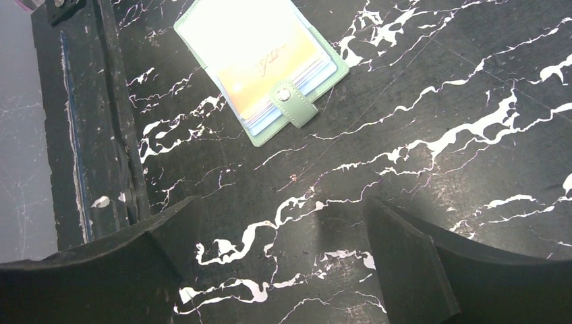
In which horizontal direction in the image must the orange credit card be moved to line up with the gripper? Right.
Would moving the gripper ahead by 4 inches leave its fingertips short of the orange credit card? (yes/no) Yes.
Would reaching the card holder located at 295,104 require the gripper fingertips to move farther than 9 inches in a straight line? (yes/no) No.
